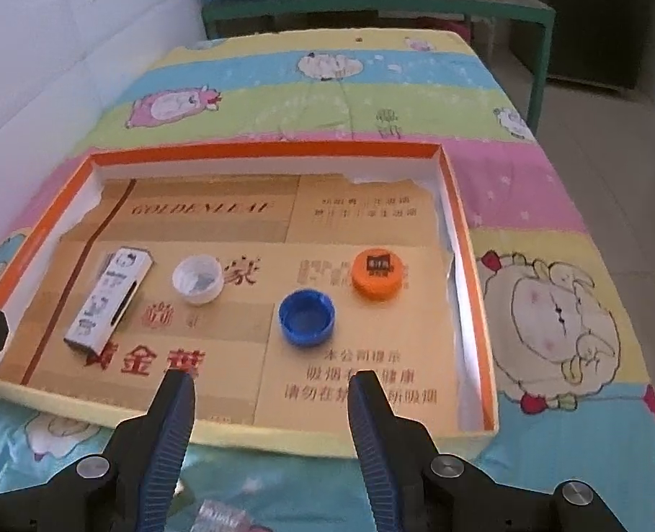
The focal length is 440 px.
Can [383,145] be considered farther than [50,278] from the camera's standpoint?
Yes

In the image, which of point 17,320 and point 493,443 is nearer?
point 493,443

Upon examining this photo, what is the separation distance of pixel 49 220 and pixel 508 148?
401 millimetres

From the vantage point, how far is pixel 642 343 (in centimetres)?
82.6

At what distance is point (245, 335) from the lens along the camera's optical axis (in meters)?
0.245

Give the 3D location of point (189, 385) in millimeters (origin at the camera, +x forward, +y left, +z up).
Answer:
(113, 37, -32)

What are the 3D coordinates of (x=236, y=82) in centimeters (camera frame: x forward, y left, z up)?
(51.8, 11.0, 23.1)

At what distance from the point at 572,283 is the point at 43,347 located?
1.149 feet

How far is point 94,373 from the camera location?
0.228 meters

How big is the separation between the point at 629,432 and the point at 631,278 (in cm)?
99.2

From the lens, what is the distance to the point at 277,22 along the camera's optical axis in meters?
1.049

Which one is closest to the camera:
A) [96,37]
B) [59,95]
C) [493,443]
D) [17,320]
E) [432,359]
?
[493,443]

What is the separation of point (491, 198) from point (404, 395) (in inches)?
7.36

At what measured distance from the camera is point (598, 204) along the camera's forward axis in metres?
1.164

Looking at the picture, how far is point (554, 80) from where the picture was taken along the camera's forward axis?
1800 millimetres

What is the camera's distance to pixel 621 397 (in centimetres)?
20.8

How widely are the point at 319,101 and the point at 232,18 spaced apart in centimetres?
60.1

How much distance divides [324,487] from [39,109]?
0.454m

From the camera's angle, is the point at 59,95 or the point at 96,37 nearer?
the point at 59,95

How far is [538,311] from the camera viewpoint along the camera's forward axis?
10.01 inches

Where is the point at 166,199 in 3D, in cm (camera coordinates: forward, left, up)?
(34.3, 13.0, 5.5)

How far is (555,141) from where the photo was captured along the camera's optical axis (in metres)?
1.410

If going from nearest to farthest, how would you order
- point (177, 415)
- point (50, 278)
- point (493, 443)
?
point (177, 415), point (493, 443), point (50, 278)
